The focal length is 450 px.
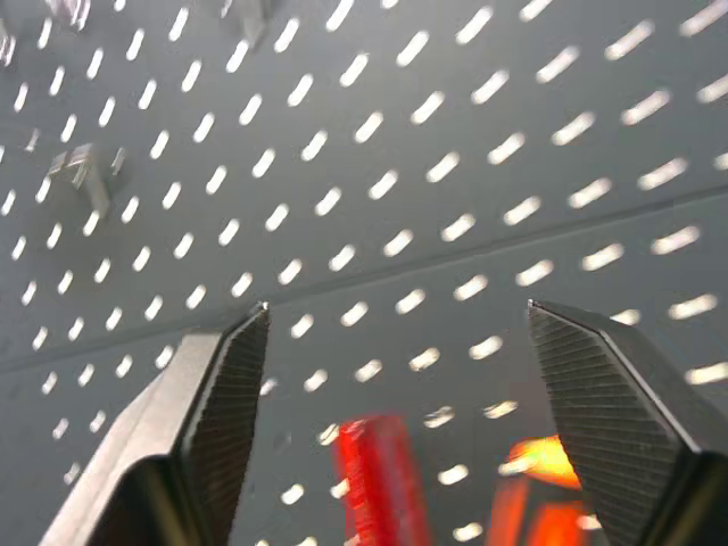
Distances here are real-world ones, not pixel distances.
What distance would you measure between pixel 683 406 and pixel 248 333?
0.072 m

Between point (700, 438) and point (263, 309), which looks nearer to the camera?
point (700, 438)

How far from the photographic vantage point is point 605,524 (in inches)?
2.94

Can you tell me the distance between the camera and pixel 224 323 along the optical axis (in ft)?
0.276

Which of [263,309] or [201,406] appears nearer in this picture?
[201,406]

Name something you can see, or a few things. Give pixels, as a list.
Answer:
- red handle (375,477)
- bare metal hook (84,171)

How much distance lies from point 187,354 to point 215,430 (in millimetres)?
14

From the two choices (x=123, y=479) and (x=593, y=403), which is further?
(x=593, y=403)

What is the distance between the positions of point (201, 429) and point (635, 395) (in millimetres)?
64

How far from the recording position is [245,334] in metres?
0.083

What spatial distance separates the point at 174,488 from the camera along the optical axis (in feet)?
0.199

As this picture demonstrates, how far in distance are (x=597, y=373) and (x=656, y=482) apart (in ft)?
0.062

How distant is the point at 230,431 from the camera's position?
2.91 inches

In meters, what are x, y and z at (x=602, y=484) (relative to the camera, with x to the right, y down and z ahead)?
(0.041, 0.036, 0.076)

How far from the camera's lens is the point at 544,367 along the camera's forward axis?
0.328ft

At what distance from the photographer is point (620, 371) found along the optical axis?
71mm

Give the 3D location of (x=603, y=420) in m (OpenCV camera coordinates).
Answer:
(0.041, 0.025, 0.075)

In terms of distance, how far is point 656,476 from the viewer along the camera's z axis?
0.062m
